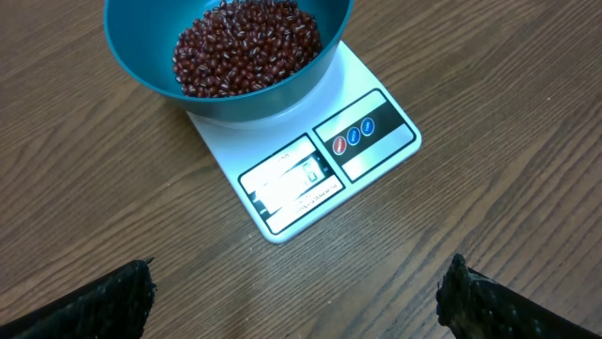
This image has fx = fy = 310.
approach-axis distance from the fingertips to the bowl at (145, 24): 189 millimeters
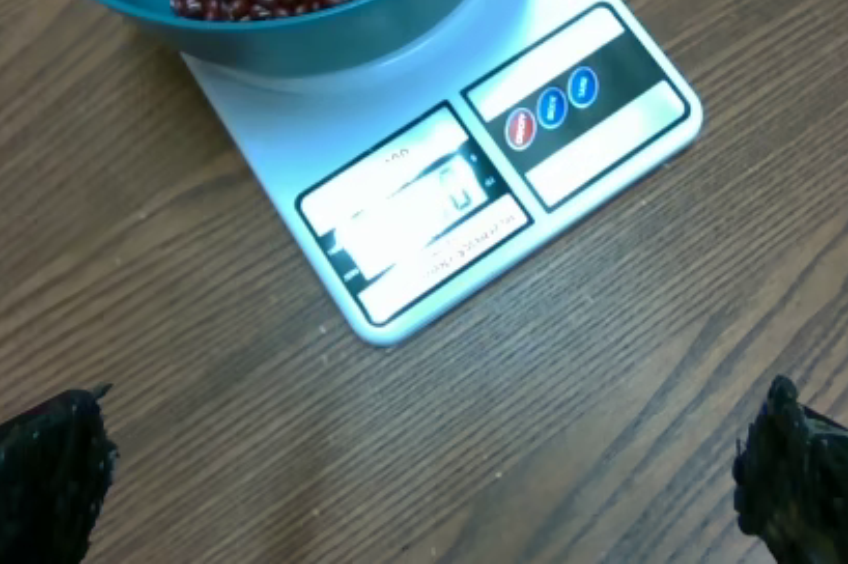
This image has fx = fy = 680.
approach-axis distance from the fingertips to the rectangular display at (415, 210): 145 millimeters
